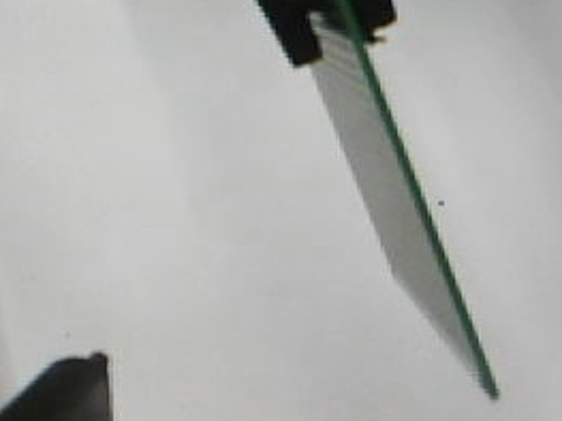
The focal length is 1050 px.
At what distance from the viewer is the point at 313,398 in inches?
11.93

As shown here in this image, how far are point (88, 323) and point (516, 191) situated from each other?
14.1cm

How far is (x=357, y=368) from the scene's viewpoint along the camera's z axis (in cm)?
30.8

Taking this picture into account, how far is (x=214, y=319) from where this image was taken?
1.030 feet

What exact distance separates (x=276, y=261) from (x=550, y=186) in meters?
0.10

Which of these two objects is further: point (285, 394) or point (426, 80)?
point (426, 80)

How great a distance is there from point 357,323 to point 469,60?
0.365 feet

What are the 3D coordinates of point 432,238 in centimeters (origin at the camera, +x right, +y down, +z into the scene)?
(2.4, 0.4, 16.3)

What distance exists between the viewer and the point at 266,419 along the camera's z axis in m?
0.30

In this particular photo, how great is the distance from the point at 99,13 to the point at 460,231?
0.15 meters

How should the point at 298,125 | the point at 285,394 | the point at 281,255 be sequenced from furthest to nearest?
the point at 298,125, the point at 281,255, the point at 285,394

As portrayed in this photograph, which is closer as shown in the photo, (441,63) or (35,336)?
(35,336)

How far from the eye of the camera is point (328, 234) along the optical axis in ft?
1.08

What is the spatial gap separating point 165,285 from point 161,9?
4.29 inches

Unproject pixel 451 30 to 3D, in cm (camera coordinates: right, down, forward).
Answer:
(6.2, -6.5, 37.7)

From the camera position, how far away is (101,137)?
0.34 m

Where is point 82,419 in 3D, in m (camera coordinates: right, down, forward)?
(-0.019, 0.020, 0.105)

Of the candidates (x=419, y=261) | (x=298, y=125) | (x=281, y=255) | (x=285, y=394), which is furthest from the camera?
(x=298, y=125)

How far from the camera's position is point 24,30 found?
36.6 cm

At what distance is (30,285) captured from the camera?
0.32 meters

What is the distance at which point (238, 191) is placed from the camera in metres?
0.34

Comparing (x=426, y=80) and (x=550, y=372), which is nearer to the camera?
(x=550, y=372)

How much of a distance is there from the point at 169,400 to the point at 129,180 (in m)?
0.07
